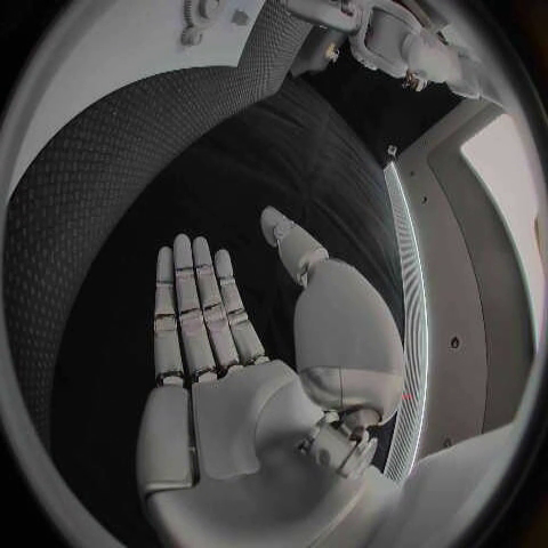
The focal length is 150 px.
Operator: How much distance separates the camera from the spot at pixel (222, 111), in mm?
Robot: 273 millimetres
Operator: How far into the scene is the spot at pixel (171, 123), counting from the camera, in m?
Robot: 0.167 metres
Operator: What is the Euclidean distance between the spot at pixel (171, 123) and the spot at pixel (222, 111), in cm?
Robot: 16.3 centimetres
